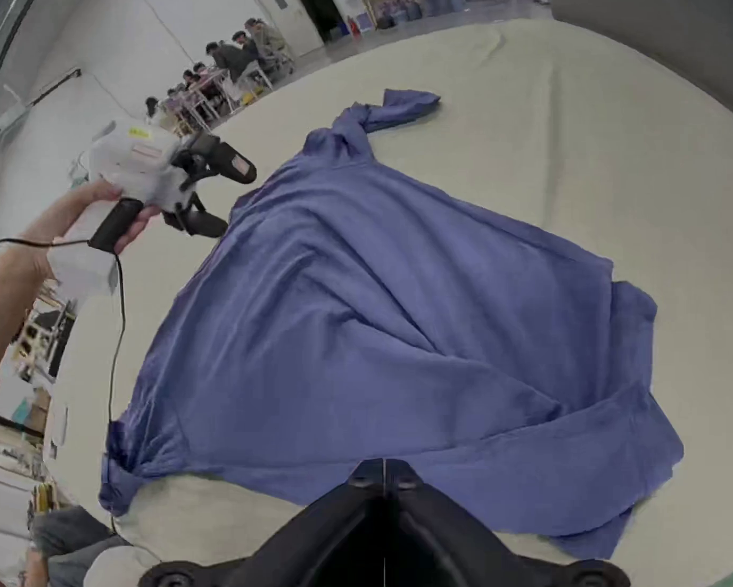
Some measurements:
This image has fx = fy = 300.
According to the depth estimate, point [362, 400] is eight inches from the camera.
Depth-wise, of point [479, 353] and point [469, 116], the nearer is point [479, 353].
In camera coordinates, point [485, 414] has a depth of seven inches.
